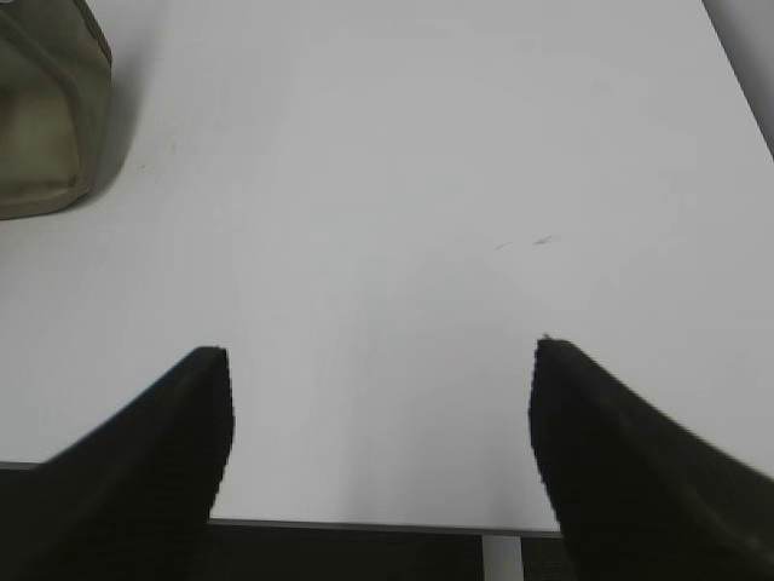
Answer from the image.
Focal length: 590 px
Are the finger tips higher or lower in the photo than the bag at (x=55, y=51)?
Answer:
Lower.
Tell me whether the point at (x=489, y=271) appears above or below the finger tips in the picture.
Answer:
Above.
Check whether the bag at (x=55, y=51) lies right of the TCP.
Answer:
No
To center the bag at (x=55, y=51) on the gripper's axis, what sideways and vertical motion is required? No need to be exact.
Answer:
Left 19 cm, up 4 cm.
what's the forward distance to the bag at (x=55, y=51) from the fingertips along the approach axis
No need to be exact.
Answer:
About 29 cm.
